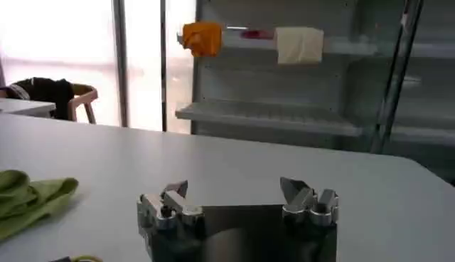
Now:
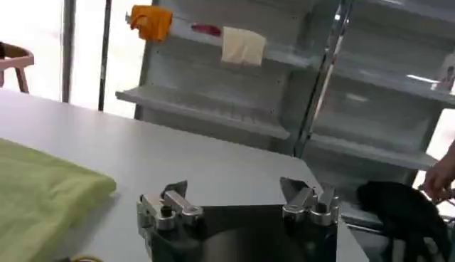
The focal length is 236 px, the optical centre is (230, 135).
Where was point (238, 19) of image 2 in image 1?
[284, 18]
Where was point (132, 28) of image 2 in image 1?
[185, 47]
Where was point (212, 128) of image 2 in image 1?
[270, 135]
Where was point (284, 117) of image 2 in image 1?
[348, 112]
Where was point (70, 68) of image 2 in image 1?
[126, 96]
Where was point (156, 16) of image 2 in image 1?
[207, 31]
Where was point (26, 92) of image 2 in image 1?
[93, 122]
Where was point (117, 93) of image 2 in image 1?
[176, 113]
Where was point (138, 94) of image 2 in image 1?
[197, 110]
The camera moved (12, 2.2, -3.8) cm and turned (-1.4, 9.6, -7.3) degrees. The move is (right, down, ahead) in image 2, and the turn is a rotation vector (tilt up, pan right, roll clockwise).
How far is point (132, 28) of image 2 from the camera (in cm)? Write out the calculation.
In image 1: (185, 47)
Lens distortion: small
Without the rotation = (185, 47) rotated by (1.4, -9.6, 7.3) degrees = (155, 28)
Disparity in x = 155 - 132 = 23 px
Pixels from centre = 155 - 230 = -75 px
Depth = (focal length * move right - pixels from centre * move ahead) / disparity = (236 * 12 - (-75) * (-3.8)) / 23 = (2832 - 285) / 23 = 2547 / 23 = 110.7 cm
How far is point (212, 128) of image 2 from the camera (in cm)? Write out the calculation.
In image 1: (270, 135)
Lens distortion: small
Without the rotation = (270, 135) rotated by (1.4, -9.6, 7.3) degrees = (230, 132)
Disparity in x = 230 - 212 = 18 px
Pixels from centre = 230 - 230 = 0 px
Depth = (focal length * move right - pixels from centre * move ahead) / disparity = (236 * 12 - 0 * (-3.8)) / 18 = (2832 - 0) / 18 = 2832 / 18 = 157.3 cm
